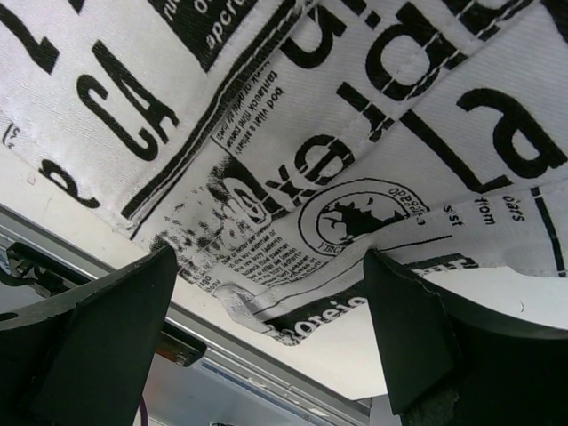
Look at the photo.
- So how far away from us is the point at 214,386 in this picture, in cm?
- 41.4 centimetres.
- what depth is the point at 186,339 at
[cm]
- 34.1 centimetres.
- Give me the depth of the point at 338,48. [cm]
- 9.0 centimetres.
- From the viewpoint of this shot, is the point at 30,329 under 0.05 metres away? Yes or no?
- No.
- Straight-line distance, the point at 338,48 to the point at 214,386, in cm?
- 42.2 centimetres.
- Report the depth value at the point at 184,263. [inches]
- 6.8 inches.
